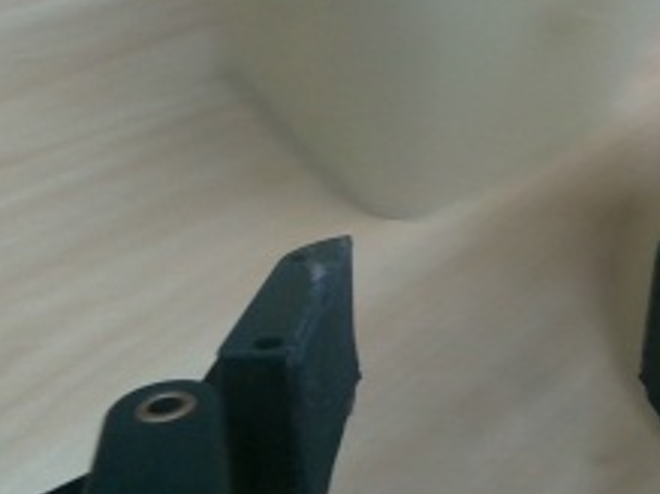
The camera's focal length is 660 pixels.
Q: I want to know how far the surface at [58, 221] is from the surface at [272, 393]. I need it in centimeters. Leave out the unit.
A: 19.7
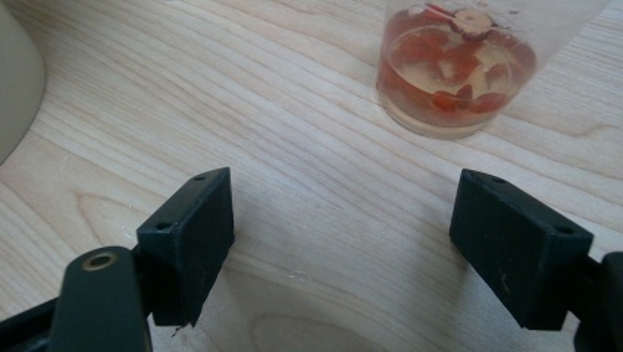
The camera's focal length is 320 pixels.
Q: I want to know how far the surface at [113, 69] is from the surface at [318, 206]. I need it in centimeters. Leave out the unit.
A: 11.3
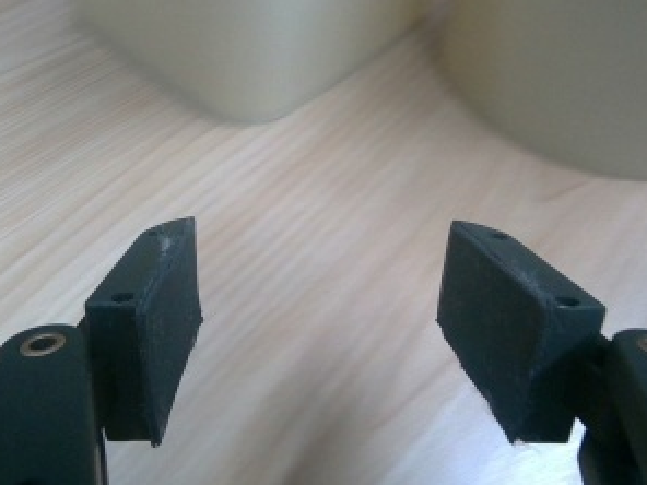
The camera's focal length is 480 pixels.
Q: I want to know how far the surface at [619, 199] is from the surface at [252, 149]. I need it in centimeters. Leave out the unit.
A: 14.1
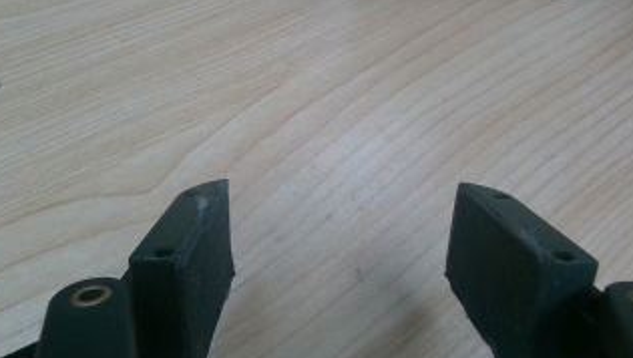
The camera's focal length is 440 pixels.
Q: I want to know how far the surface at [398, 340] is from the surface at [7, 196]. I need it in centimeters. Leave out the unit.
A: 12.2
